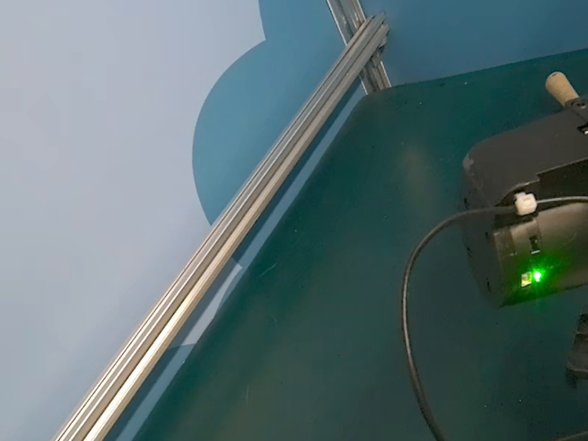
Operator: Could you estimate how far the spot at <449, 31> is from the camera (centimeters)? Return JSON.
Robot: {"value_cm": 76.9}
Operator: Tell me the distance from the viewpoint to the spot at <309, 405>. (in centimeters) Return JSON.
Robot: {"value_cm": 47.0}
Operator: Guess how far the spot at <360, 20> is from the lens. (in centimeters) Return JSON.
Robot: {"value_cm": 83.2}
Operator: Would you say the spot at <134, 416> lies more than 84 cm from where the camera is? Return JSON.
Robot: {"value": false}
